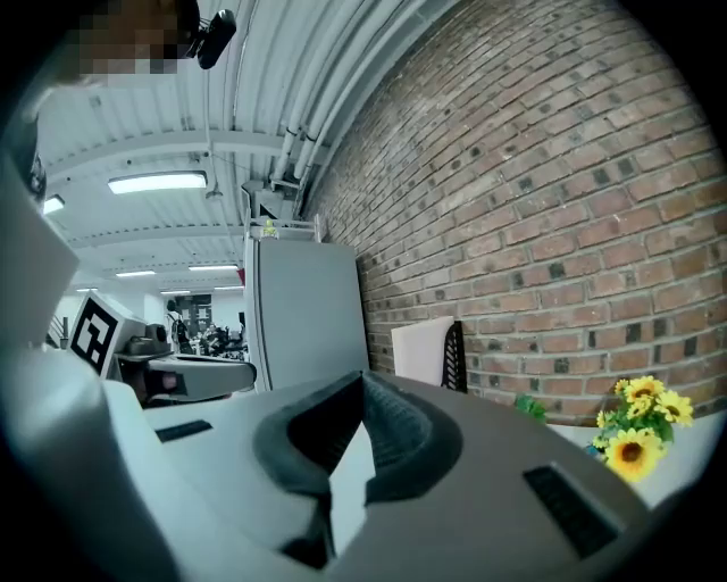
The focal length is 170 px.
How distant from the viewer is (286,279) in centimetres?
71.0

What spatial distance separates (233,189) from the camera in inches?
67.54

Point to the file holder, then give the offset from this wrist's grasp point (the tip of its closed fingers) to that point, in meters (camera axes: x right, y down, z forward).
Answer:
(457, 351), offset (0.304, 0.144, 0.375)

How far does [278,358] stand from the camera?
63.5 centimetres

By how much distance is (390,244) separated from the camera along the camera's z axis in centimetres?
78.0

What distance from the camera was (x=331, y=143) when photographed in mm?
1325

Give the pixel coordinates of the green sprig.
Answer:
[528, 407]

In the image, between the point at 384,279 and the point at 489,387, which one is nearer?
the point at 489,387

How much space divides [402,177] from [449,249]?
1.320 ft

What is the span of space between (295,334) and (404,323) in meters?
0.47

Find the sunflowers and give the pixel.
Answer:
[642,425]

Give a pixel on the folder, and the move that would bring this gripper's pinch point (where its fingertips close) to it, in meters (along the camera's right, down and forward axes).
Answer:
(423, 347), offset (0.172, 0.106, 0.334)

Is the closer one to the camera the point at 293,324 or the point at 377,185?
the point at 293,324

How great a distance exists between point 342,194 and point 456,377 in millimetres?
1267

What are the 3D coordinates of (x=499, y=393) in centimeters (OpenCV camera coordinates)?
(41.0, 31.5, 38.6)

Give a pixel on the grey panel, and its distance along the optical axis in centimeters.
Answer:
(307,319), 73.0 centimeters

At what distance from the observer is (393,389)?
0.08 metres

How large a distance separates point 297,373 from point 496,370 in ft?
2.41

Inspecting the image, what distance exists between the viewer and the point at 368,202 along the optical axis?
89.9cm

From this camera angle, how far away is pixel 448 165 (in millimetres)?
485

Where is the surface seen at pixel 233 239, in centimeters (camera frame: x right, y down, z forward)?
(-224.0, -86.4, 250.3)

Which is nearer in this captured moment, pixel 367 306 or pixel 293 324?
pixel 293 324
